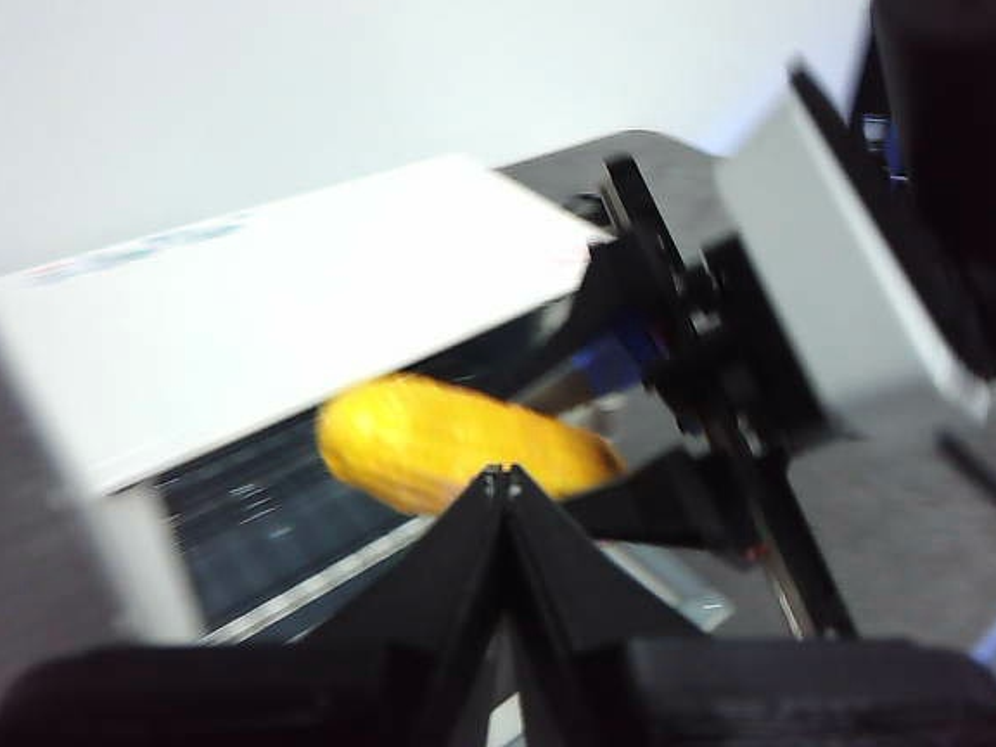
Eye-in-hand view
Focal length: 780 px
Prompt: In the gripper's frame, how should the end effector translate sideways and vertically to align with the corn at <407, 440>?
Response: It's 0.029 metres left and 0.038 metres down in the gripper's frame.

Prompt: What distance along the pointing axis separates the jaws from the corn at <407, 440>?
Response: Something like 0.098 metres.

